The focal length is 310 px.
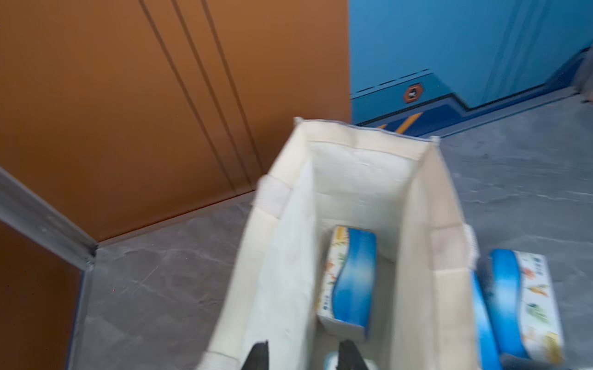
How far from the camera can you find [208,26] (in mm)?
446

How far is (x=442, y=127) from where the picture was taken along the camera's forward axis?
70.7cm

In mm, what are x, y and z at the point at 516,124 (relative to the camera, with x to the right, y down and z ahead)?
(500, -130, 685)

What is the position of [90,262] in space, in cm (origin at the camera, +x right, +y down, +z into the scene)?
(-43.8, 15.4, 67.5)

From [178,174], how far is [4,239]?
284 mm

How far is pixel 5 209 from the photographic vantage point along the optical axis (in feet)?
1.745

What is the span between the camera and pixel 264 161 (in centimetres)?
65.2

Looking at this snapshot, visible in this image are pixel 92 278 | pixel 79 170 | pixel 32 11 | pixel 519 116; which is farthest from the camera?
pixel 519 116

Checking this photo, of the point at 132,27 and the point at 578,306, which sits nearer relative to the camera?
the point at 132,27

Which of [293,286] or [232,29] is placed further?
[232,29]

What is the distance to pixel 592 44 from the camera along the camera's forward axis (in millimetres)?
662

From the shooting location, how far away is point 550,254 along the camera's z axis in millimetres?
510

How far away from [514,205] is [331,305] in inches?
16.10

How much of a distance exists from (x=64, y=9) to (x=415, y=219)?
480 millimetres

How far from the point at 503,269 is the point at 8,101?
0.732m

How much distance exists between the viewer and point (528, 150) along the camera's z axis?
640 millimetres

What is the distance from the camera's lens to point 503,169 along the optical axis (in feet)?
2.040
